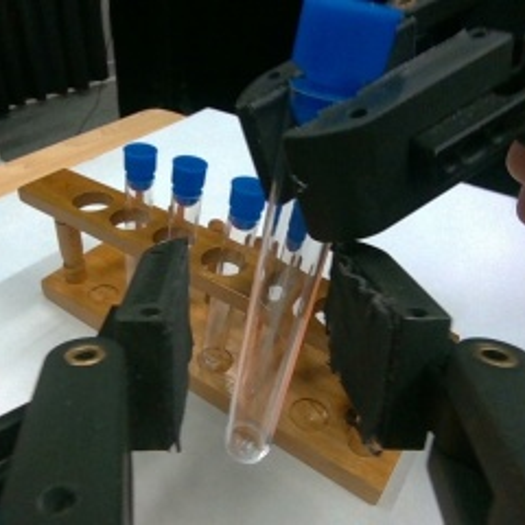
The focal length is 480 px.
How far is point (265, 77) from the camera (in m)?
0.097
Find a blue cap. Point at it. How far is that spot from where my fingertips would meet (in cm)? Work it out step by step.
Where the fingertips would meet: pixel (256, 294), depth ≈ 11.4 cm
Blue cap: pixel (246, 195), depth ≈ 20.0 cm
Forward = object depth - fingertip depth = 20.0 - 11.4 = 8.6 cm
Right of the fingertips ≈ 0.3 cm
Down from the fingertips ≈ -3.6 cm
Straight-line distance = √(forward² + right² + down²) = √(8.6² + 0.3² + (-3.6)²) = 9.3 cm
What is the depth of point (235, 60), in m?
1.270
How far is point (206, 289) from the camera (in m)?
0.217
